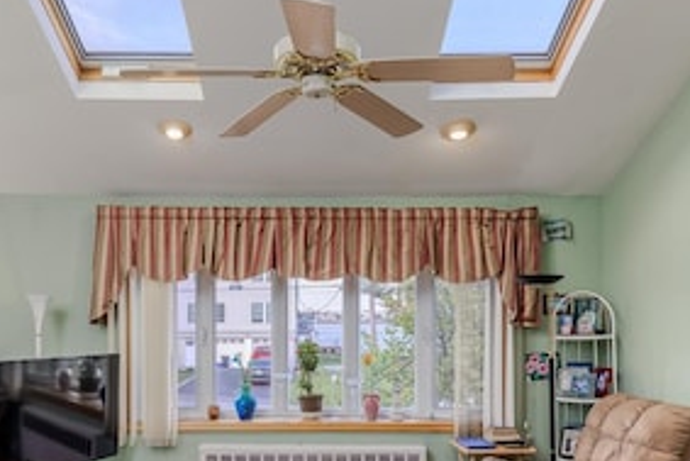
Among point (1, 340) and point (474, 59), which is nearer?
point (474, 59)

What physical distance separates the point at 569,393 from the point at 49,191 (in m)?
3.94

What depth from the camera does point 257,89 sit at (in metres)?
3.72

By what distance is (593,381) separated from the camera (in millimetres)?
4382

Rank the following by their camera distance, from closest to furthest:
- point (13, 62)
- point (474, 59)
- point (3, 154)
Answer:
point (474, 59)
point (13, 62)
point (3, 154)

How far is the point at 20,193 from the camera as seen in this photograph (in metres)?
4.63

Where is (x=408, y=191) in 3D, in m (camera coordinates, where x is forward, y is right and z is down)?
(4.81, 0.44, -0.24)

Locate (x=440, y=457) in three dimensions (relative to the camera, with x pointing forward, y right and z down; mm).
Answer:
(4534, 688, 1679)

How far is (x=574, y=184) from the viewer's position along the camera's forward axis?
189 inches

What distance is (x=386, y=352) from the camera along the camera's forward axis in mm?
4814

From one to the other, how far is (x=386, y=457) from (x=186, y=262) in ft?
6.56

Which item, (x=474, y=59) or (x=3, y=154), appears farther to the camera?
(x=3, y=154)

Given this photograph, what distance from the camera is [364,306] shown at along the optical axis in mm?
4870

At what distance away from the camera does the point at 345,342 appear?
190 inches

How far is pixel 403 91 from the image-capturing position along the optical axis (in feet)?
12.6

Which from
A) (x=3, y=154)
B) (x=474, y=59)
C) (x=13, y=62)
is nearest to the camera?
(x=474, y=59)

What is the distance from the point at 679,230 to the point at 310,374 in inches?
101

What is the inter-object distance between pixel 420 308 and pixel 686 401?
1855 mm

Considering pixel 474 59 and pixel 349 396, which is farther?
pixel 349 396

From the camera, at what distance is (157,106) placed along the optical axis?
12.6ft

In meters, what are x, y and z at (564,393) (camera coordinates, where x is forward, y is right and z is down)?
(4.40, 1.50, 1.15)

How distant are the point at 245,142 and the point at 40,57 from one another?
4.09ft

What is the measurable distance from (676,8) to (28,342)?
14.6ft
